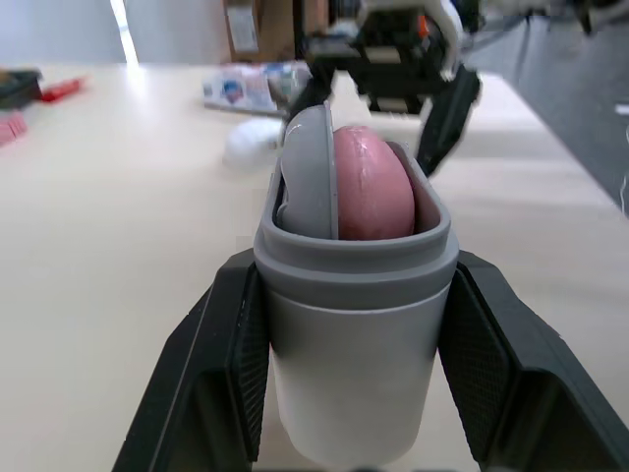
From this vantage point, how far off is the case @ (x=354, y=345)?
2.9 inches

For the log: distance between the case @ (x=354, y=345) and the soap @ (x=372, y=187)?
1.2 inches

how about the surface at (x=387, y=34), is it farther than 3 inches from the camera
yes

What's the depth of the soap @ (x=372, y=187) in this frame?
3.1 inches

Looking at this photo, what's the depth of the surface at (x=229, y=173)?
11.7 inches

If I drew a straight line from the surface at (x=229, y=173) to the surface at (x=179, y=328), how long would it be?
9.6 inches

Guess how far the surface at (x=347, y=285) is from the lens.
2.7 inches

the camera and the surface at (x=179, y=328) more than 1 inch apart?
yes

